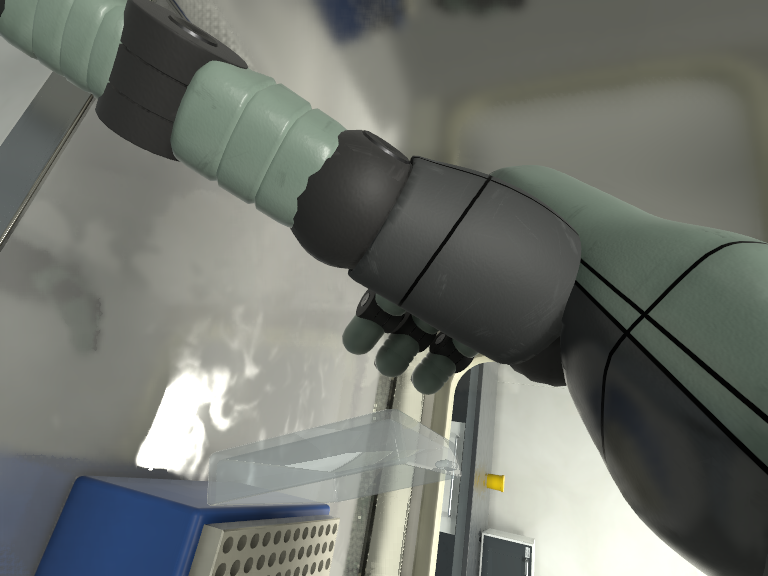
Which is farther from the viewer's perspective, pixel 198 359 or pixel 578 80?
pixel 198 359

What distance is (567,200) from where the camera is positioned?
10.1 cm

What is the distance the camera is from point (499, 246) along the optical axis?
7.8 cm

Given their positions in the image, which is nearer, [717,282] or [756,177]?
[717,282]

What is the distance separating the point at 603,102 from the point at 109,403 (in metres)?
0.314

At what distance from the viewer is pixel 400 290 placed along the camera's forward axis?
8.3 centimetres

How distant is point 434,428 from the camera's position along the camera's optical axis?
1.742ft

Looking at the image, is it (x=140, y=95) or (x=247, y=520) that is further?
(x=247, y=520)

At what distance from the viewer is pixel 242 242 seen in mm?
289

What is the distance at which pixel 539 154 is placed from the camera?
287 millimetres

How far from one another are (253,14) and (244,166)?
0.207 metres

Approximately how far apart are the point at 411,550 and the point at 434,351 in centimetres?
38.6

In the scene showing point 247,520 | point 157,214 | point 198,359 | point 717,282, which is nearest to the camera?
point 717,282

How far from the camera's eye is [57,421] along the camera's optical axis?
182 millimetres

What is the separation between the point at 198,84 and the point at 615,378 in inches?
3.40

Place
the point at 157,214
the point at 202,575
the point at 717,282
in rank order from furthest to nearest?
the point at 157,214
the point at 202,575
the point at 717,282

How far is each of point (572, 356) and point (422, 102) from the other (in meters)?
0.229

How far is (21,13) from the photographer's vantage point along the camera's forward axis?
70 millimetres

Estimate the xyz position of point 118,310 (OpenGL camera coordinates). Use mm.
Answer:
(-133, -11, -206)

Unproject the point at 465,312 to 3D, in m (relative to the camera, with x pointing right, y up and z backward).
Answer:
(0.016, -0.005, -0.082)

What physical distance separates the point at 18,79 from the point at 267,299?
0.707 feet

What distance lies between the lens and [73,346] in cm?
18.7

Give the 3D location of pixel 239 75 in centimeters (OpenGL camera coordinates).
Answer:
(-2.6, 3.8, -7.3)
